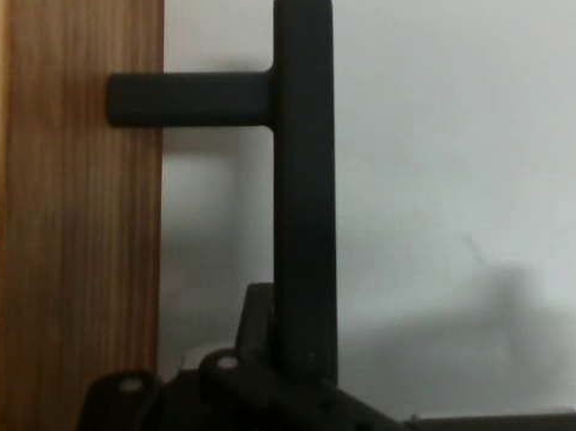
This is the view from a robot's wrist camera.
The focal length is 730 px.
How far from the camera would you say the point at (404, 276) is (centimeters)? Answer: 22.9
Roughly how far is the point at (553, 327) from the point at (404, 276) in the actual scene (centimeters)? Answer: 4.8
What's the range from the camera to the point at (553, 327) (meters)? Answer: 0.223
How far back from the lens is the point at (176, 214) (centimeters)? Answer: 23.6
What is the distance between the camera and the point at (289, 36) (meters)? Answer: 0.166
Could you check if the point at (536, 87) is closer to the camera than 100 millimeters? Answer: no
